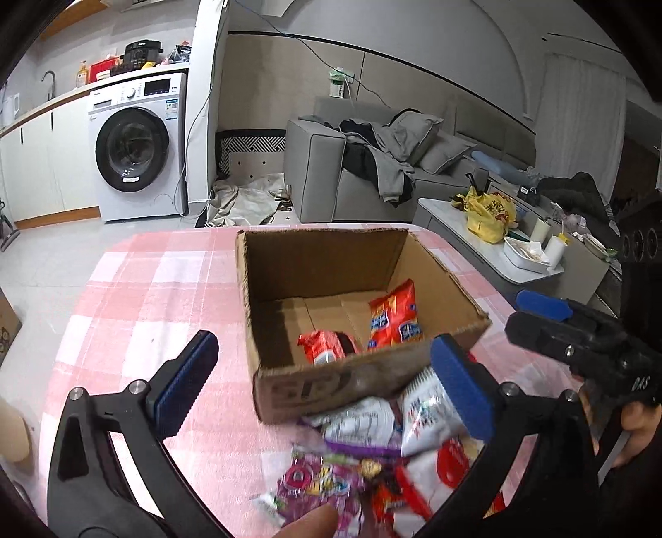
Operator: Estimate how far from the lens pixel [215, 60] is.
A. 439 cm
B. 117 cm
C. 226 cm
D. 852 cm
Robot: B
Operator: What's the distance from my viewpoint to pixel [360, 396]?
A. 33 cm
B. 51 cm
C. 22 cm
Robot: C
Operator: Judging from the image, how far is pixel [247, 138] from pixel [215, 60]?
A. 45 cm
B. 335 cm
C. 172 cm
D. 88 cm
Robot: D
Operator: Looking at this photo, what's the depth of pixel [247, 138]?
A. 352 cm
B. 201 cm
Robot: B
Operator: Depth estimate for pixel [256, 144], please.
A. 103 cm
B. 207 cm
Robot: B
Operator: If I'm looking through this camera, how far away is pixel [226, 318]?
A. 17 cm
B. 33 cm
Robot: B
